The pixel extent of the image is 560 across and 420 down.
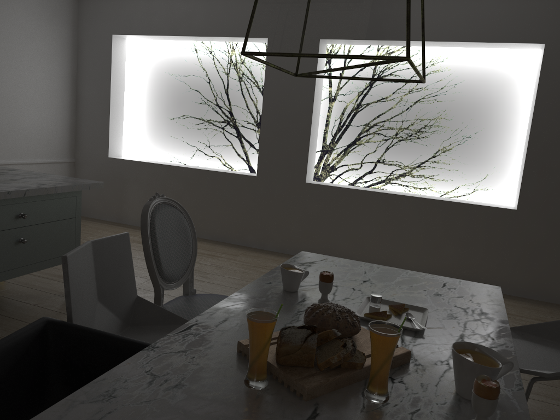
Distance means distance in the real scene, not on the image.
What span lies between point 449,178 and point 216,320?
3470 mm

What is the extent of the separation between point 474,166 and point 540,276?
1.07 m

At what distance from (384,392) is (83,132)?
5006 millimetres

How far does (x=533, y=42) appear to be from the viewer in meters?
3.64

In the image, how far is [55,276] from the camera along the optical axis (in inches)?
132

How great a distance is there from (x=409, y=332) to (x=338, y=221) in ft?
9.63

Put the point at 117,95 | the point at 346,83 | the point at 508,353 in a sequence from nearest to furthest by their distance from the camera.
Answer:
the point at 508,353 → the point at 346,83 → the point at 117,95

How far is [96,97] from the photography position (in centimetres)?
515

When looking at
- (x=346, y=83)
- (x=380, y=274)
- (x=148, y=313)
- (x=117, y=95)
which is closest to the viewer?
(x=148, y=313)

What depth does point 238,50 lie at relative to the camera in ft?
16.2

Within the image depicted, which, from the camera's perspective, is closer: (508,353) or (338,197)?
(508,353)

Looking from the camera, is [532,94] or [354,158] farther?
[354,158]

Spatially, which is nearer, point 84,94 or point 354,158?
point 354,158

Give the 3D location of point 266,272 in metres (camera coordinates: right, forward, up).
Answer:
(-0.11, 3.92, -0.50)

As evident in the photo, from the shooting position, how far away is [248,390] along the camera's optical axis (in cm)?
104

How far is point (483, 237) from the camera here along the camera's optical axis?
12.9ft

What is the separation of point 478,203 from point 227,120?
2593 mm

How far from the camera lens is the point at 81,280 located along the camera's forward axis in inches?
56.4

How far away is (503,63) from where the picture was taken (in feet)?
13.4

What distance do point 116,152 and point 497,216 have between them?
152 inches

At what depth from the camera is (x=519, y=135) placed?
13.5 ft

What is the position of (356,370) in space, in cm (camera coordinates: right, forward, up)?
(17, 111, -37)

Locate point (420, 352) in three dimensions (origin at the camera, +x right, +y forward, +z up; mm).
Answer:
(378, 1305, -383)
